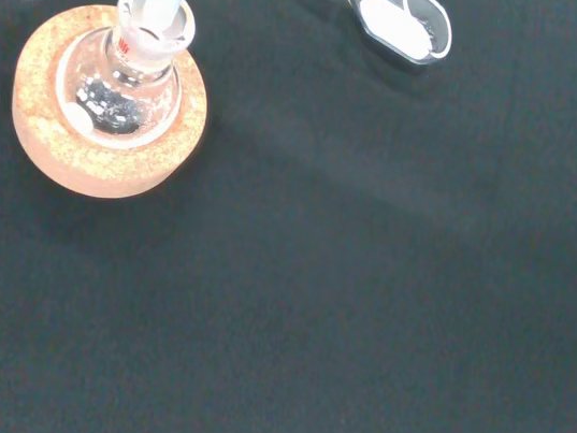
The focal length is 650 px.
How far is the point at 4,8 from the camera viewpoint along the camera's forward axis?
11.54 inches

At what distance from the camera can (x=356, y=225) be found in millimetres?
349

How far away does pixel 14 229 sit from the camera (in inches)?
10.93

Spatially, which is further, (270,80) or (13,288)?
(270,80)

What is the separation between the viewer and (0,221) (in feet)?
0.906

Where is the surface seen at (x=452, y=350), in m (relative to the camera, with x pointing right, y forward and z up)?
(0.090, 0.360, -0.074)

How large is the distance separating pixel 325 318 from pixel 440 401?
0.080 metres

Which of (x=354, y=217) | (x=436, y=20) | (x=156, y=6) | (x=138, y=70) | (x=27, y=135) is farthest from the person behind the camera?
(x=436, y=20)

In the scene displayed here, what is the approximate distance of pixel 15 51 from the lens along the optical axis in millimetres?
292

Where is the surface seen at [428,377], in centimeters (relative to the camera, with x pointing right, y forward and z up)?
(7.4, 35.0, -8.6)

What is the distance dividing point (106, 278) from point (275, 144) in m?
0.109

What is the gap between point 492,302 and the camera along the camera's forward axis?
0.378 meters

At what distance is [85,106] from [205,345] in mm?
118

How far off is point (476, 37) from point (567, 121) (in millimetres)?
85

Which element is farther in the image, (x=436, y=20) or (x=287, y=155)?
(x=436, y=20)

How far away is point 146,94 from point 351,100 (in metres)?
0.136

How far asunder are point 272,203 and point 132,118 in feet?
0.289

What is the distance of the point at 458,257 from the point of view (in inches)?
14.73

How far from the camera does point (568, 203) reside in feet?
1.377

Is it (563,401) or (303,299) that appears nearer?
(303,299)

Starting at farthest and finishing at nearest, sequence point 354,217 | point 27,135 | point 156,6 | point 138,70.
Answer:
point 354,217, point 27,135, point 138,70, point 156,6

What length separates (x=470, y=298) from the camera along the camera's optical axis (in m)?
0.372

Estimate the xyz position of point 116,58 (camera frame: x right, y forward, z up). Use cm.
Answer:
(-6.3, 24.4, 5.8)
